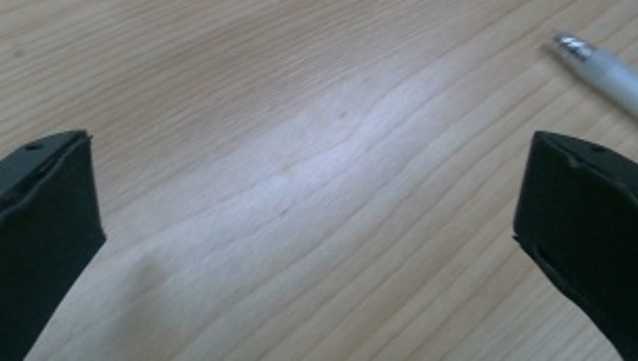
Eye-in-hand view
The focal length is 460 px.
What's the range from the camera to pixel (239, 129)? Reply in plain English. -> The photo places pixel (239, 129) at a depth of 5.7 in.
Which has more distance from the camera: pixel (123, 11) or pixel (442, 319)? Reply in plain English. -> From the camera's viewpoint, the farther of pixel (442, 319) and pixel (123, 11) is pixel (123, 11).
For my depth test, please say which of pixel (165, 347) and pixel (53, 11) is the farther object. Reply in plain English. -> Of pixel (165, 347) and pixel (53, 11), the more distant from the viewpoint is pixel (53, 11).
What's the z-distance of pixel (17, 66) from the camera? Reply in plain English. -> Along the camera's viewing axis, pixel (17, 66) is 5.6 in out.
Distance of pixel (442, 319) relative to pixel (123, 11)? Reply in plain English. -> The estimated distance from pixel (442, 319) to pixel (123, 11) is 5.8 in.
